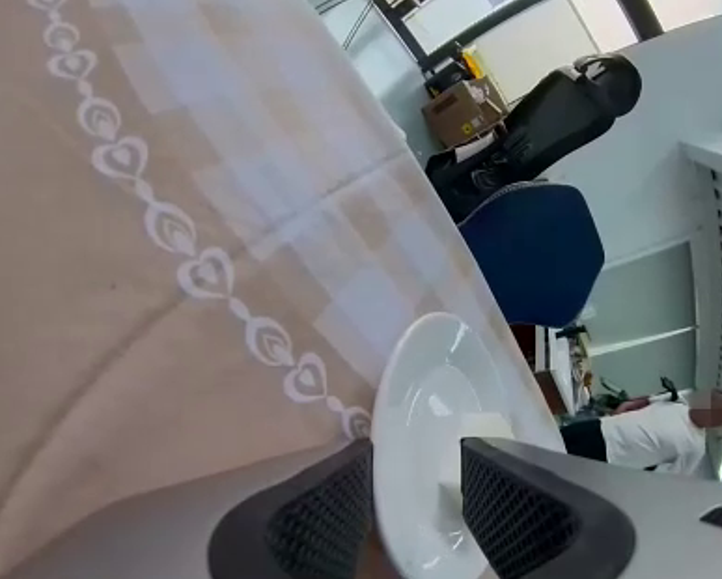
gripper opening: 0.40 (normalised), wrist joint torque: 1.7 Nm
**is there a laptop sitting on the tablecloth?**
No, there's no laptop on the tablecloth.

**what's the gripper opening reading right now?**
The gripper opening reads 0.40 (normalised).

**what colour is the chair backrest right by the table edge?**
dark blue

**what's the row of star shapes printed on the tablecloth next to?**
The printed row is hearts and teardrop-like shapes, not stars, and it runs alongside a checked pattern.

**Let me know the depth of the plate near (420, 359). Answer in centimeters.**
13.7 cm

**please estimate depth for the point at (221, 116)
Answer in centimeters.**
10.4 cm

**What's the distance from my viewpoint to the point at (159, 303)? Answer in centimeters.**
7.4 cm

